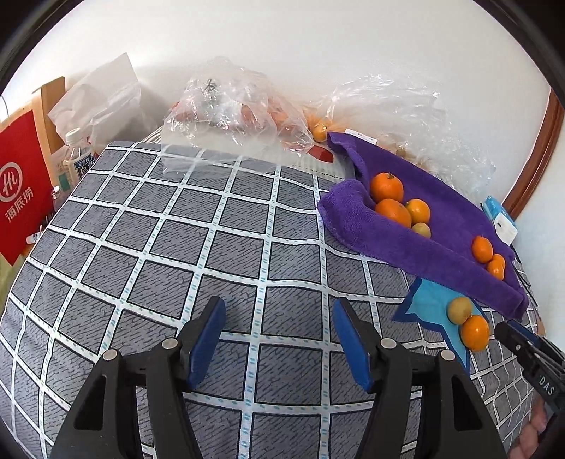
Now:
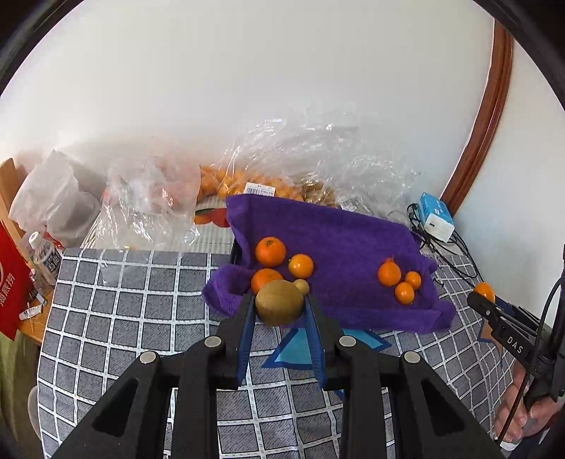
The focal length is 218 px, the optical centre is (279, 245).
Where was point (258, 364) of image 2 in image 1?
[388, 315]
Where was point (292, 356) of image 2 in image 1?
[421, 311]
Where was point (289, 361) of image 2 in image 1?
[419, 316]
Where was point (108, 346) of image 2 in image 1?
[142, 257]
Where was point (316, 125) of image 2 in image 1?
[421, 90]
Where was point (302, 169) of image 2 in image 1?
[396, 134]
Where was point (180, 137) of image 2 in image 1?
[273, 73]
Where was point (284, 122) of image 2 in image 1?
[391, 80]
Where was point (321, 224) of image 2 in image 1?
[418, 187]
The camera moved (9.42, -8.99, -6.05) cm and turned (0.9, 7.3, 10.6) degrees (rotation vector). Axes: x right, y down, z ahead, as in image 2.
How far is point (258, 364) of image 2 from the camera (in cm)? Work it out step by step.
Match in image 1: (388, 315)
Lens distortion: too large to triangulate
Depth: about 21.1 cm
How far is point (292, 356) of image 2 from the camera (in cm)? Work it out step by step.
Match in image 1: (421, 311)
Lens distortion: too large to triangulate
Depth: about 22.5 cm
